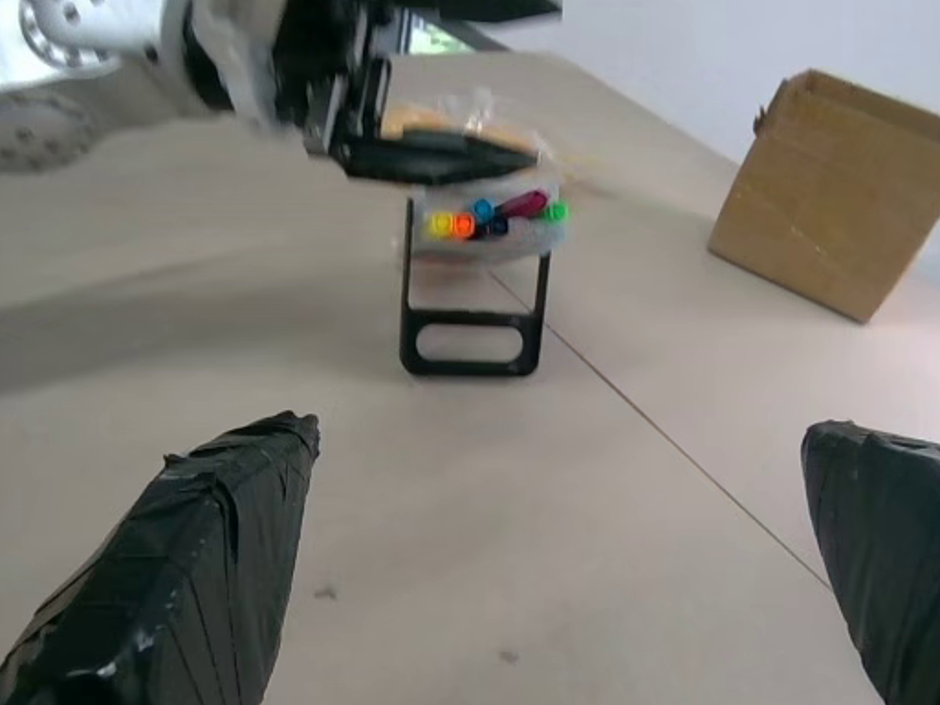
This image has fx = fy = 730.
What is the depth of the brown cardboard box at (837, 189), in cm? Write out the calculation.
Physical span ≈ 12.7 cm
Edge pixels: (750, 150), (929, 230)
Span in the image = √((929 − 750)² + (230 − 150)²) = 196 px
Distance = focal length × physical span ÷ span in the image = 730 × 12.7 ÷ 196 = 47.3 cm
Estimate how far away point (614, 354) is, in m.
0.412
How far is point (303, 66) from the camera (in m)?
0.266
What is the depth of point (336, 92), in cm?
27.1
